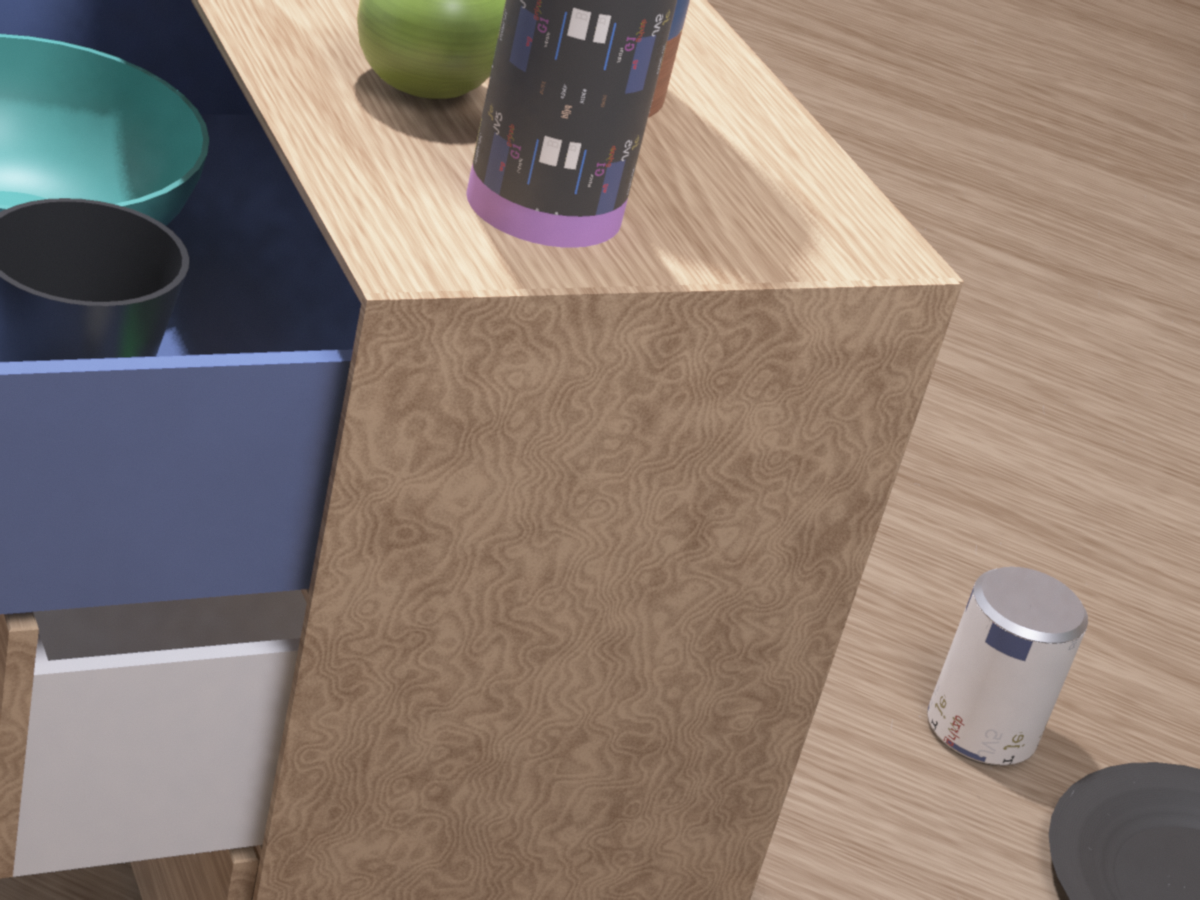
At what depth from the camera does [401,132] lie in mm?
1046

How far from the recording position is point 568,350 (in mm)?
977

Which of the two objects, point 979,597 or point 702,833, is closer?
point 702,833

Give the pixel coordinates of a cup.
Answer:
(88,270)

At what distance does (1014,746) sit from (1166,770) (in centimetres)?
10.5

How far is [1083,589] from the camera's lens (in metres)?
1.699

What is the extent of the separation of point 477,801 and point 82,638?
22.2 cm

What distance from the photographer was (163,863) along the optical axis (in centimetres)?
121.0

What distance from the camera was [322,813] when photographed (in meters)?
1.085

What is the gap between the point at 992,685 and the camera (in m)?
1.474

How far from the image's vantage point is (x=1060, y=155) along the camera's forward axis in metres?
2.317

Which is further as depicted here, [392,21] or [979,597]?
[979,597]

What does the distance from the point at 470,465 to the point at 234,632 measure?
0.884 feet

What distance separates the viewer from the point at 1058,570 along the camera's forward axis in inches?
67.43

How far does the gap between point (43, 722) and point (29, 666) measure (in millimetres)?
35

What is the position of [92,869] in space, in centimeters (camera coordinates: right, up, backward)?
(-27.3, -22.6, -127.4)

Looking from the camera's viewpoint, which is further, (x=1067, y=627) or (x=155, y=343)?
(x=1067, y=627)

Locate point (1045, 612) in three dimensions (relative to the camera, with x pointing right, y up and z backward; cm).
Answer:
(27.7, -10.1, -147.0)
